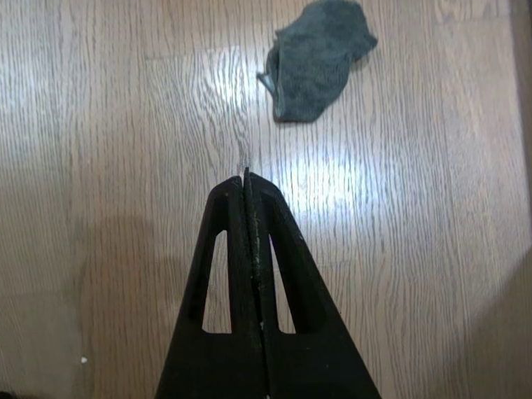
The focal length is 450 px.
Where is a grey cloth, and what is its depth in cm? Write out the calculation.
Location: (325, 40)
Edges: (273, 110), (353, 1)
Size in pixels = √((353 - 273)² + (110 - 1)²) = 135 px
Physical size ≈ 16.2 cm
Distance from the camera = focal length · physical size / size in pixels = 450 · 16.2 / 135 = 54.0 cm
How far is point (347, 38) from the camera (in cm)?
53.7
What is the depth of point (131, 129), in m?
0.602
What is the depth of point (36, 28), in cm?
61.2
